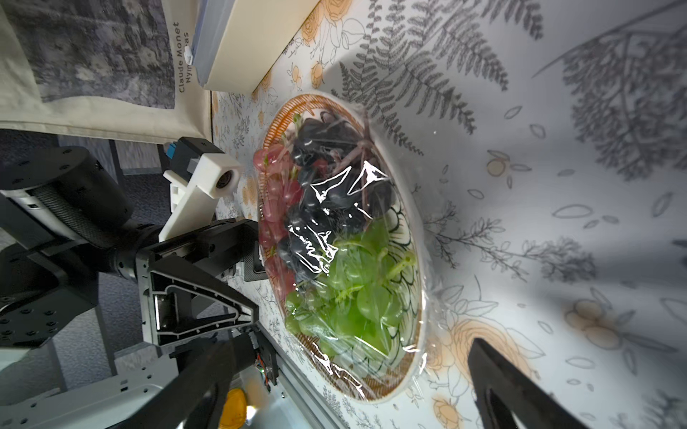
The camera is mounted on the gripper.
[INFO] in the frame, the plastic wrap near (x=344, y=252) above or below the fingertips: above
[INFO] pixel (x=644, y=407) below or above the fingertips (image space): below
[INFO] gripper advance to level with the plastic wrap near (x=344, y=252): 0.052 meters
